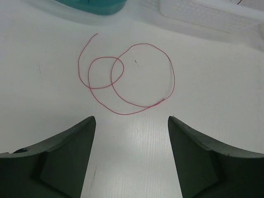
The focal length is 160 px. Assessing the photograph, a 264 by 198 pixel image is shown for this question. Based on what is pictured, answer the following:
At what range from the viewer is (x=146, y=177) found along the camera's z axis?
0.988ft

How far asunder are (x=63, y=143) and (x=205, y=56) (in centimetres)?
36.9

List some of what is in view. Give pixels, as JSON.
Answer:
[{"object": "red cable", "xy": [172, 78]}]

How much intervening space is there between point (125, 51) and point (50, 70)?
0.152 m

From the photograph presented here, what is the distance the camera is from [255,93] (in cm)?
37.4

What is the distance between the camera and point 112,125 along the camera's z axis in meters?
0.306

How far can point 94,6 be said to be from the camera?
11.00 inches

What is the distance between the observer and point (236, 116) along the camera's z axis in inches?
13.96

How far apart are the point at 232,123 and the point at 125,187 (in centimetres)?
25.9

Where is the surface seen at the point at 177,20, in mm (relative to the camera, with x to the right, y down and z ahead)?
(102, -186, 368)

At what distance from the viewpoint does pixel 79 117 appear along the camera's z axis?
299mm

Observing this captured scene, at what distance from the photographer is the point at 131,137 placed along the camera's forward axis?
0.309 m

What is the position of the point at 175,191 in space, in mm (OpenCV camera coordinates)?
(80, 170, 305)

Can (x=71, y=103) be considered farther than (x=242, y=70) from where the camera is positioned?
No

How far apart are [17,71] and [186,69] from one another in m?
0.336

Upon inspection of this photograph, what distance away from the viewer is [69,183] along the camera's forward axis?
9.1 cm

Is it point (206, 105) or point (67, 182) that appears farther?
point (206, 105)

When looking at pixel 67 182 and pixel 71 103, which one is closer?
pixel 67 182
